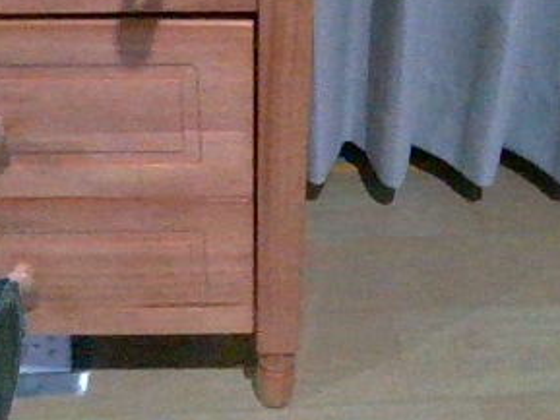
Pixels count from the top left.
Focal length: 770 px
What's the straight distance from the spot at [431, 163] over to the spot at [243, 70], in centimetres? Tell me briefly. That's roughly 66.1 centimetres.
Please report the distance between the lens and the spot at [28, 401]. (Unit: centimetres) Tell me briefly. Around 76.7 centimetres.
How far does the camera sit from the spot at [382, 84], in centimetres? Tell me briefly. That's 89.8 centimetres.
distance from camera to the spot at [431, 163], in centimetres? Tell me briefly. The depth is 114.1 centimetres.
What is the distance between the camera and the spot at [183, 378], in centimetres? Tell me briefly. Estimated at 79.1 centimetres.
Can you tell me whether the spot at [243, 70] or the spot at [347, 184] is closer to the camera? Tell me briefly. Should be the spot at [243, 70].
